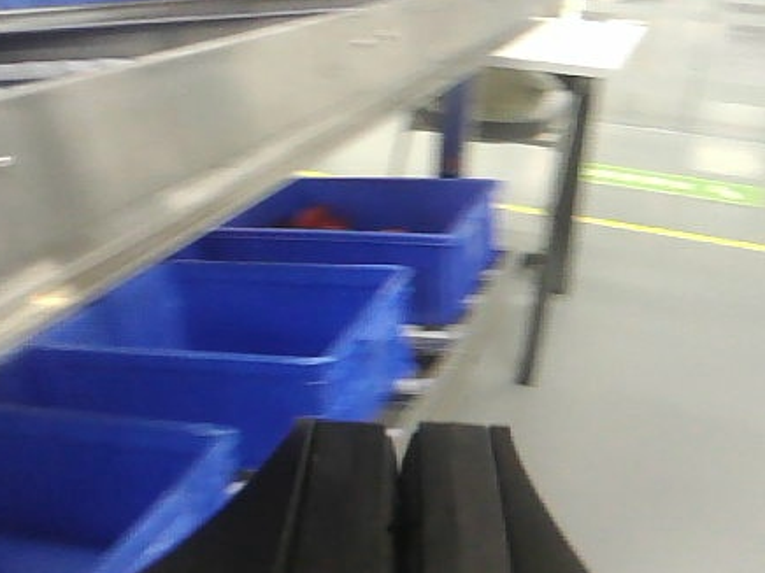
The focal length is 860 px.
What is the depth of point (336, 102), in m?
0.685
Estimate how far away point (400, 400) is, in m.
1.225
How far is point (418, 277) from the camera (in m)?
1.406
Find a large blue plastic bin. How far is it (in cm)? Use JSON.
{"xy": [299, 318], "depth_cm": 132.4}
